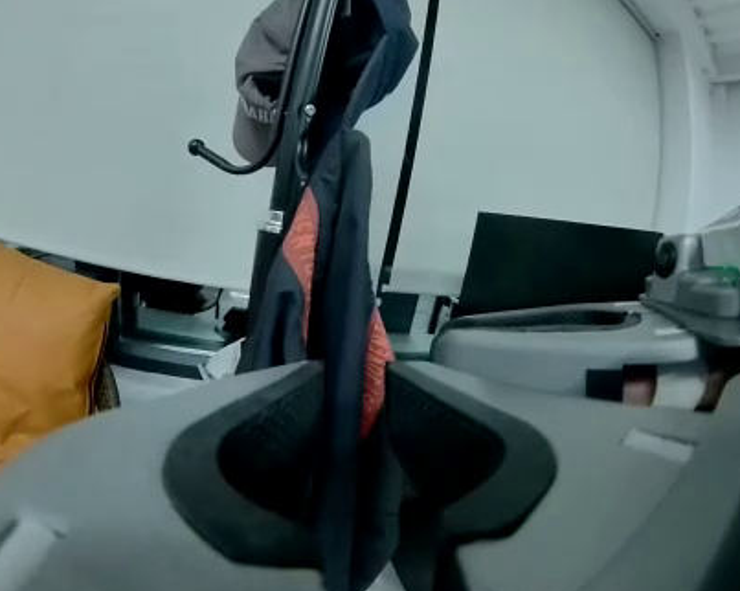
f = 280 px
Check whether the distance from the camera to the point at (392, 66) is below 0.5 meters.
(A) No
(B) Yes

(B) Yes

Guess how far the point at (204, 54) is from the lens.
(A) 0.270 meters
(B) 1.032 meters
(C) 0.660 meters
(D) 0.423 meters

(D) 0.423 meters

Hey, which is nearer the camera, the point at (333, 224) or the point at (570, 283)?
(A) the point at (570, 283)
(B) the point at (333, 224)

(B) the point at (333, 224)

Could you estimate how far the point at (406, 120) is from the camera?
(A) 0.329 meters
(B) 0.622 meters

(B) 0.622 meters

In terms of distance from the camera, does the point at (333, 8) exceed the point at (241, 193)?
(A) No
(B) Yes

(A) No

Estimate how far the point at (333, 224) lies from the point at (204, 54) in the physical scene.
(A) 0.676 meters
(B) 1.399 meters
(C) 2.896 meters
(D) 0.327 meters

(A) 0.676 meters

